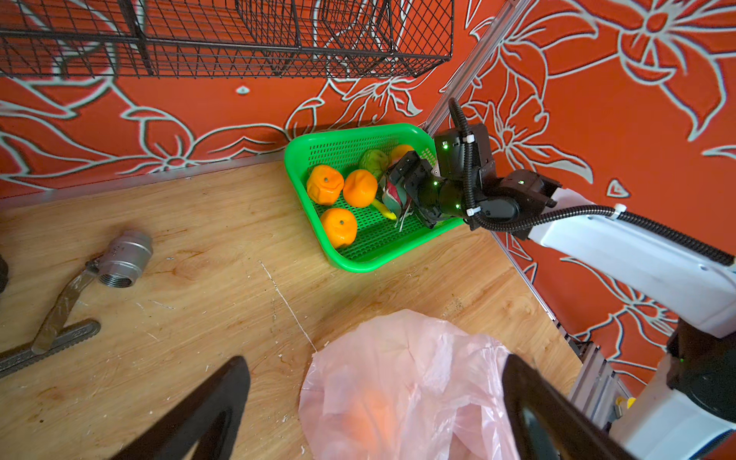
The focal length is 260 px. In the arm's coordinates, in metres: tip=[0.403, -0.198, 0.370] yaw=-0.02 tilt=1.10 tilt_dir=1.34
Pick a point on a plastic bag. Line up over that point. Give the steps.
Plastic bag: at (392, 416)
Where the gripper would land: (279, 400)
Offset right in the picture ~ 0.105 m
Offset up in the picture ~ -0.017 m
Picture right, in the arm's axes = (cos(yaw), sin(yaw)) = (cos(-0.02), sin(-0.02)) = (1.000, -0.020)
Picture up, in the arm's axes = (-sin(yaw), cos(yaw)) = (0.020, 1.000)
Move = offset right * picture right + offset up * picture up = 0.105 * (1.000, -0.020) + (-0.017) * (0.020, 1.000) = (0.105, -0.019) m
Goal = tip + move = (0.403, -0.198) + (0.105, -0.019) = (0.508, -0.217) m
Distance to move = sqrt(0.105**2 + (-0.019)**2) = 0.107 m
Lined up already (within 0.02 m)? 0.107 >= 0.02, so no
